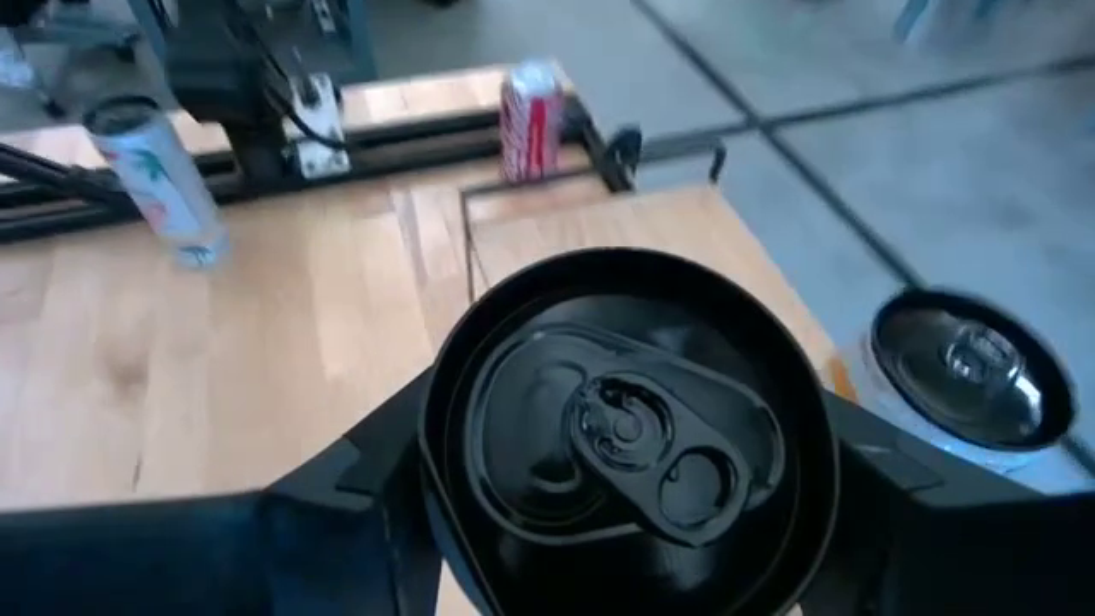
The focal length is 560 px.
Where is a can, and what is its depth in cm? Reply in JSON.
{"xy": [134, 137], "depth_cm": 42.4}
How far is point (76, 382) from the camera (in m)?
0.465
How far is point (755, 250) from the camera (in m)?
0.396
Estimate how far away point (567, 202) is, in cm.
63.2
